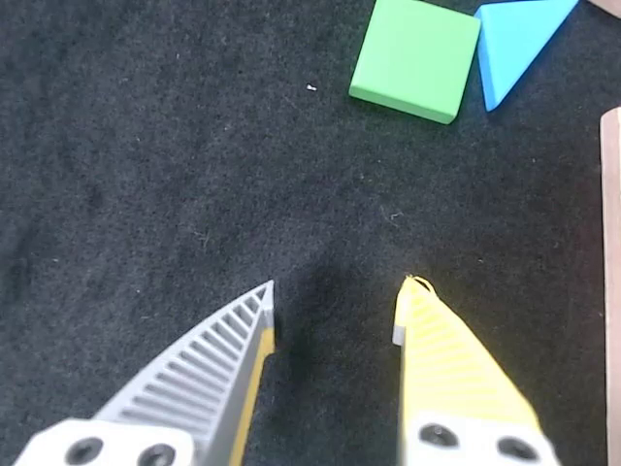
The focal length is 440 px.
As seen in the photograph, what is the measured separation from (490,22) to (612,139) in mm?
58

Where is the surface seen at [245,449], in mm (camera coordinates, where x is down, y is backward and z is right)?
(69, -140, -20)

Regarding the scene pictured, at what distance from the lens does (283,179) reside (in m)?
0.153

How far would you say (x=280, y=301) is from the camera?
14.7 centimetres

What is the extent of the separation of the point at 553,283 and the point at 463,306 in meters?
0.032

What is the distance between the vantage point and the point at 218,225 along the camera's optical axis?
15.0 centimetres

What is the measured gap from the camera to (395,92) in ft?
0.487

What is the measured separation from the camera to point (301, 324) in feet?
0.479

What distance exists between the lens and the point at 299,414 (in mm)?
142

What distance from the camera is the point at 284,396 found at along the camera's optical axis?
0.143 meters

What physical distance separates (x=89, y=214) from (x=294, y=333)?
0.080 metres

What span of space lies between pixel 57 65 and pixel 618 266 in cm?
20.5

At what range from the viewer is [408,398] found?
8.2 cm

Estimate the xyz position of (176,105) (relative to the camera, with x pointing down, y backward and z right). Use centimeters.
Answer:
(-4.5, -15.5, -4.7)

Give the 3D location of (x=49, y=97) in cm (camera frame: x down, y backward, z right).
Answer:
(-4.8, -15.5, -9.2)

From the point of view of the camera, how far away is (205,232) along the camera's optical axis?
15.0 centimetres

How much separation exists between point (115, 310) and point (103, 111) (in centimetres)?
6.9

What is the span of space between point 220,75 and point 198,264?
6.8 centimetres
